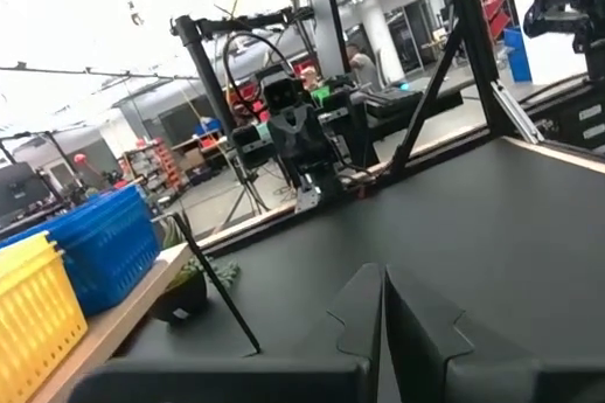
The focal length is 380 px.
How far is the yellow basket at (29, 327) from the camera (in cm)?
22.2
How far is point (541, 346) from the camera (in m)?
0.248
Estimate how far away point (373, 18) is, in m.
3.324
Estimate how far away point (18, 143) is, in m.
3.657
